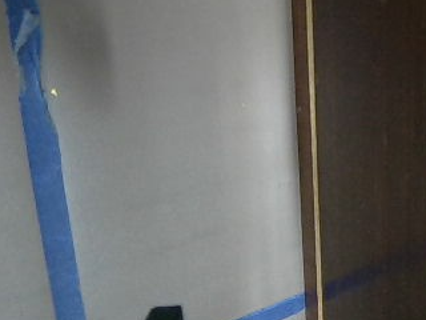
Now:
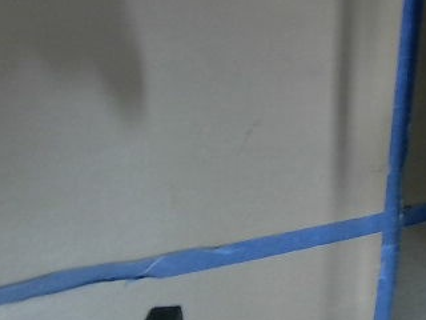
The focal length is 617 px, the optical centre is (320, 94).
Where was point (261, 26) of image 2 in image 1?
out of view
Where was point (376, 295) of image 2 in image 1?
out of view
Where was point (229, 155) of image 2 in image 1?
out of view
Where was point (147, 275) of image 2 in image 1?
out of view
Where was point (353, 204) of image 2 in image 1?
out of view
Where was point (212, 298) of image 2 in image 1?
out of view
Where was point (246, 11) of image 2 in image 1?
out of view
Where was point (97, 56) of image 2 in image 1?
out of view
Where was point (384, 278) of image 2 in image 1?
out of view
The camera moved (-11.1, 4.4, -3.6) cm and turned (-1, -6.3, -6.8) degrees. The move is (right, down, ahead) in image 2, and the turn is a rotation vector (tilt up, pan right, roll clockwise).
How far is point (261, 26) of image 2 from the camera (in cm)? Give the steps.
Match in image 1: out of view, so can't triangulate
Depth: about 22.9 cm
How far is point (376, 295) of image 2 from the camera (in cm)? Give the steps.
Match in image 1: out of view, so can't triangulate
Depth: about 29.6 cm
